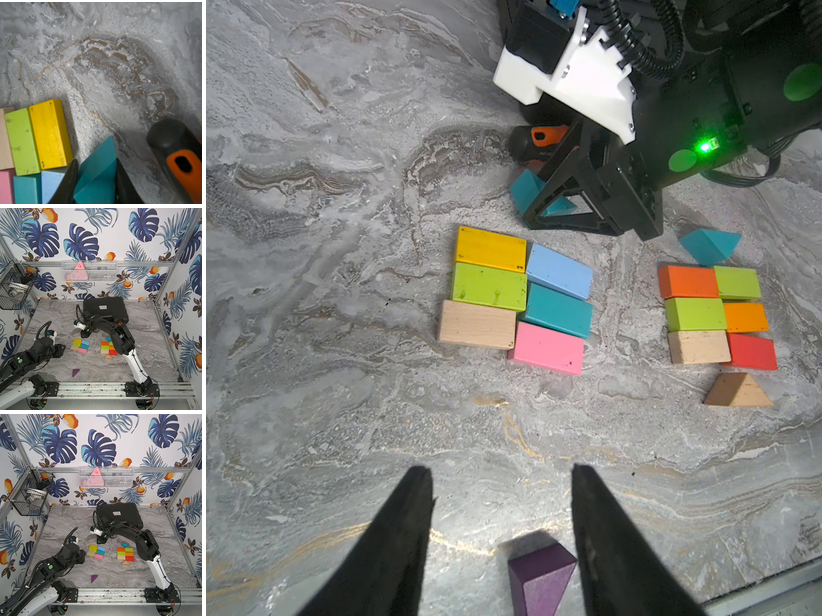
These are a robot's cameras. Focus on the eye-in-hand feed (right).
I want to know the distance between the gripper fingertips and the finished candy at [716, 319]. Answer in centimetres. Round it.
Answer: 32 centimetres.
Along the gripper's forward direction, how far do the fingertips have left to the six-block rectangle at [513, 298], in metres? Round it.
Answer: 0.19 metres.
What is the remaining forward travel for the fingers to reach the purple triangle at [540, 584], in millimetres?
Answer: 58 millimetres.
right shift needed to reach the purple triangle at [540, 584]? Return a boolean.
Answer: True
